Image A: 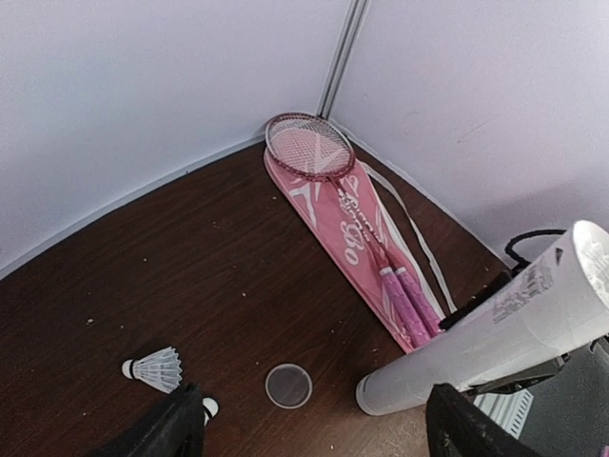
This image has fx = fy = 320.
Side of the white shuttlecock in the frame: left.
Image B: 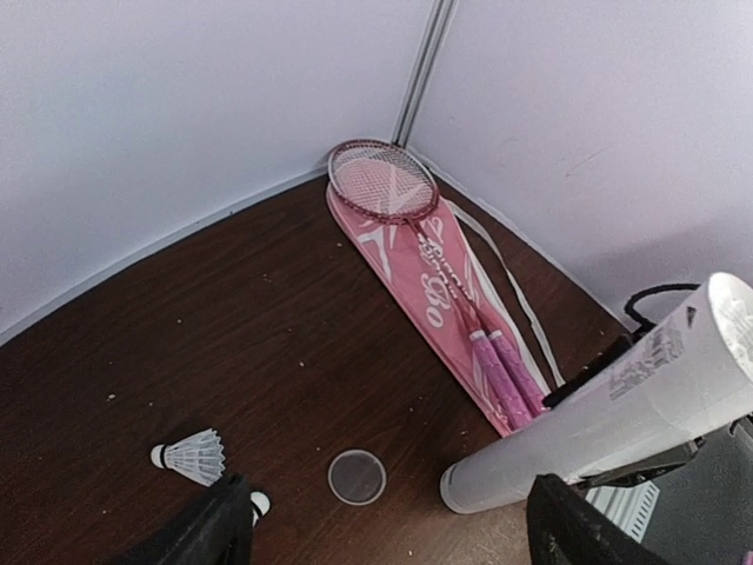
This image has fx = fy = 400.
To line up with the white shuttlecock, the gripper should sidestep left.
